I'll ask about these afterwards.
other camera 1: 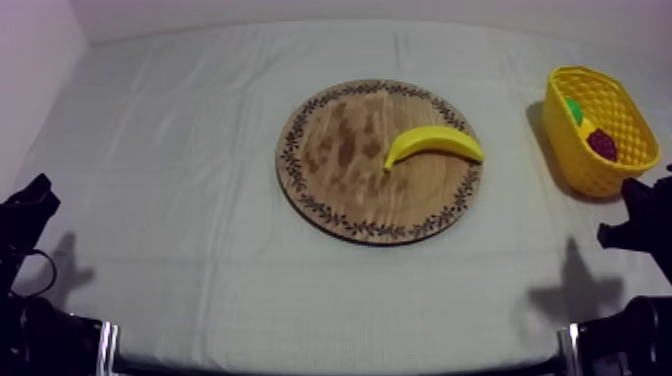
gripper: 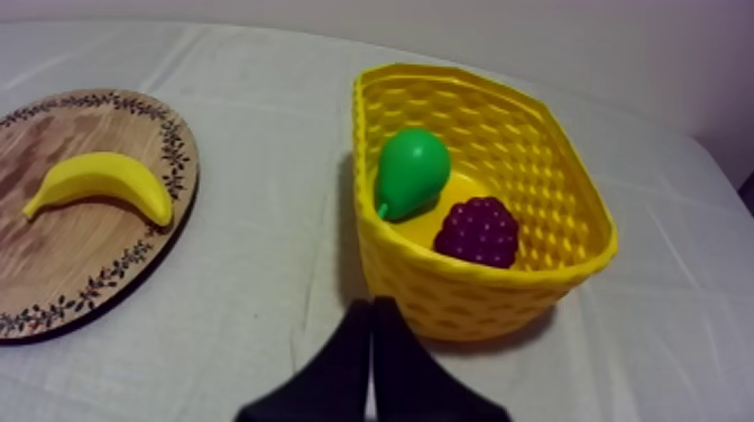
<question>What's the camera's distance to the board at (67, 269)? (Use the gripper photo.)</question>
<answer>Looking through the camera, the board at (67, 269) is about 25.5 centimeters away.</answer>
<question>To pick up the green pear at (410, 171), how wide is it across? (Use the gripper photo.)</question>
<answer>The span of the green pear at (410, 171) from edge to edge is 5.8 centimeters.</answer>
